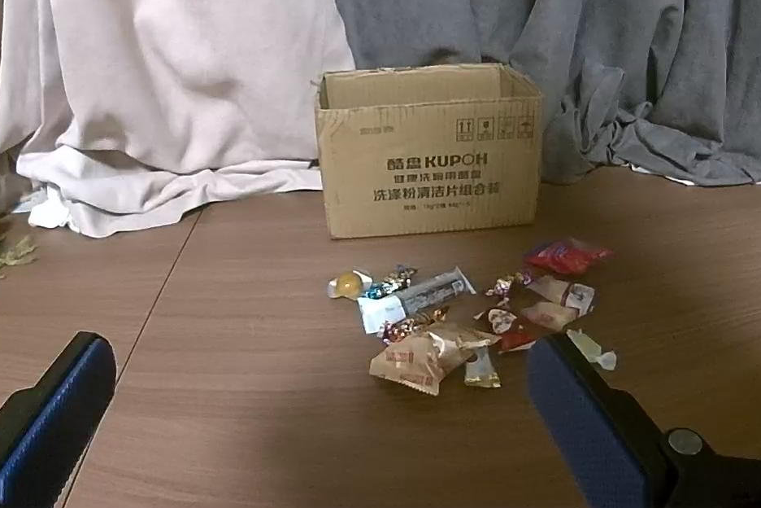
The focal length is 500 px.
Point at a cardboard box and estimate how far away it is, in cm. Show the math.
Pixel: (428, 149)
Opposite edges: (319, 156), (541, 142)
Size in the image = sqrt((541 - 319)**2 + (156 - 142)**2) = 222 px
Physical size ~ 22.7 cm
Distance = focal length * physical size / size in the image = 500 * 22.7 / 222 = 51.1 cm
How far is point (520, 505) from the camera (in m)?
0.241
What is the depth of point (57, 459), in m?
0.073
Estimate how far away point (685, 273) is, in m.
0.404
